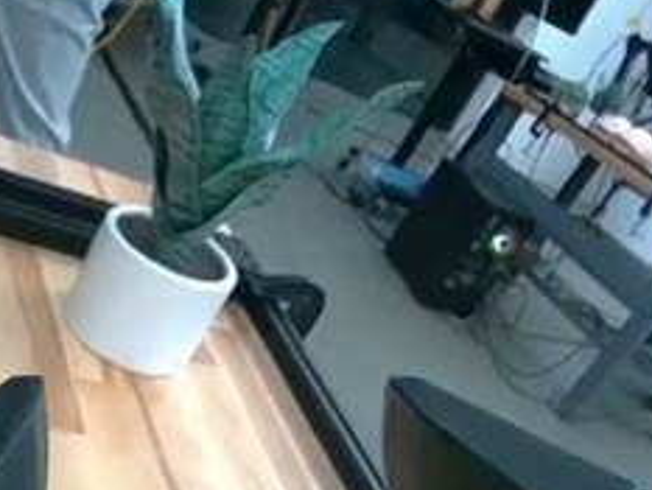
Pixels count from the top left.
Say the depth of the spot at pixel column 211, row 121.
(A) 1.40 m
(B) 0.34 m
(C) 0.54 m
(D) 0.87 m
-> (C) 0.54 m
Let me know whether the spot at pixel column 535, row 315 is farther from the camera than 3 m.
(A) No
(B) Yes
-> (B) Yes
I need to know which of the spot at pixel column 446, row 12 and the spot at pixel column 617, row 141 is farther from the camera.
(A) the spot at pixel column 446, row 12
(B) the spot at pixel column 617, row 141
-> (A) the spot at pixel column 446, row 12
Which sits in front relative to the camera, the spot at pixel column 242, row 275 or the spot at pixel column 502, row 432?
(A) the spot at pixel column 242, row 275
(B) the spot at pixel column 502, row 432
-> (B) the spot at pixel column 502, row 432
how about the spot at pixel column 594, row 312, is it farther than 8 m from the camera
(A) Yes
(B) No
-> (B) No
